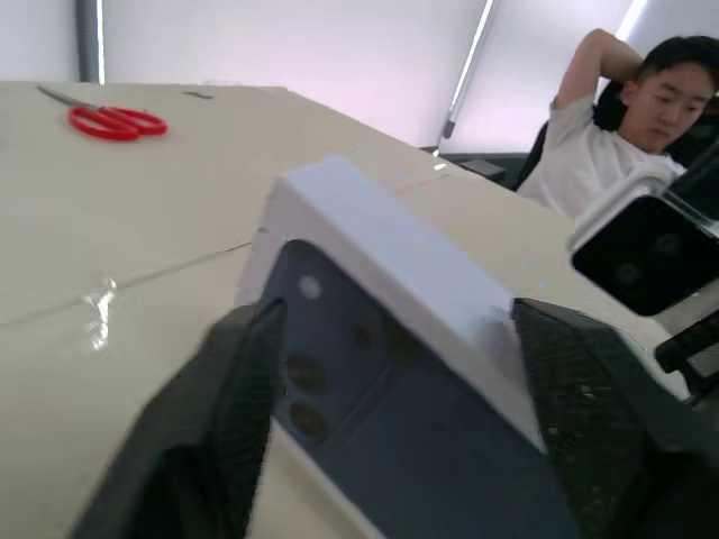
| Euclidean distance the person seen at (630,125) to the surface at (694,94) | 12 centimetres |
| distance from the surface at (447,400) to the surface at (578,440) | 4 centimetres |
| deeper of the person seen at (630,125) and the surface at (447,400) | The person seen at (630,125) |
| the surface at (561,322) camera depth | 8 centimetres |
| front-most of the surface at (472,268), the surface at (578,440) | The surface at (578,440) |
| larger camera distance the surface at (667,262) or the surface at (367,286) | The surface at (667,262) |
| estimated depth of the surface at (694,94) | 91 centimetres |
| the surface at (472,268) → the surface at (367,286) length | 4 centimetres |
